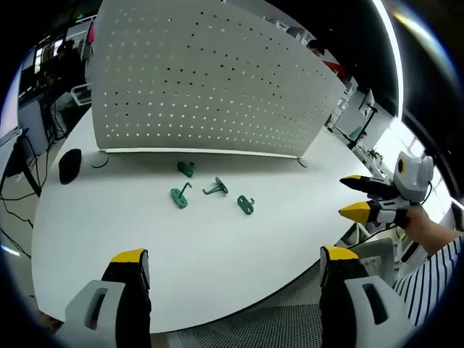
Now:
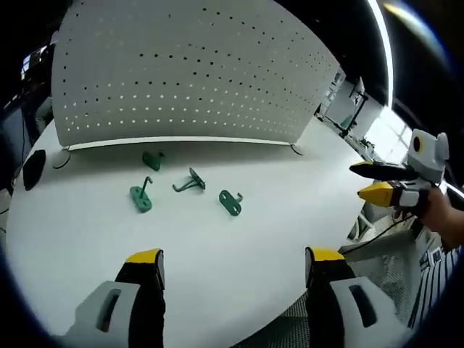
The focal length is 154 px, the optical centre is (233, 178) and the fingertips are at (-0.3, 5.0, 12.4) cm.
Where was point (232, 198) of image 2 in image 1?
[247, 201]
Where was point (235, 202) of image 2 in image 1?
[249, 205]
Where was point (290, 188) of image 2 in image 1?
[294, 196]
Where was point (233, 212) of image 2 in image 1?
[247, 212]
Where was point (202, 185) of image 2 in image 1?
[225, 191]
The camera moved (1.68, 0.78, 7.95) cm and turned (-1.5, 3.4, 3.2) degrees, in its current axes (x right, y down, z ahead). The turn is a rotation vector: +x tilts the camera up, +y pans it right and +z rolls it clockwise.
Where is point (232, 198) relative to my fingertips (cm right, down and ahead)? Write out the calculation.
Match in image 1: (247, 201)
Lens distortion: small
Corrected for the turn = (247, 201) rotated by (1.5, -3.4, -3.2) degrees = (239, 196)
Shift in x = 239 - 232 = 7 px, too small to triangulate
Depth: about 23.0 cm
Right of the camera = (x - centre x) * depth / focal length = (232 - 233) * 23.0 / 154 = -0.1 cm
Down from the camera = (y - centre y) * depth / focal length = (198 - 178) * 23.0 / 154 = 3.0 cm
Offset = (right, down, depth) - fingertips = (-0.1, 3.0, 23.0) - (-0.3, 5.0, 12.4) = (0.2, -2.0, 10.6) cm
Would the fingertips close on that exact spot? no
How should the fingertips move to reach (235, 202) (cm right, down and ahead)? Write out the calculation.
Match in image 1: (249, 205)
Lens distortion: small
Corrected for the turn = (249, 205) rotated by (1.5, -3.4, -3.2) degrees = (241, 200)
Shift in x = 241 - 235 = 6 px, too small to triangulate
Depth: about 22.8 cm
Right of the camera = (x - centre x) * depth / focal length = (235 - 233) * 22.8 / 154 = 0.3 cm
Down from the camera = (y - centre y) * depth / focal length = (202 - 178) * 22.8 / 154 = 3.6 cm
Offset = (right, down, depth) - fingertips = (0.3, 3.6, 22.8) - (-0.3, 5.0, 12.4) = (0.6, -1.4, 10.4) cm
Would the fingertips close on that exact spot? no
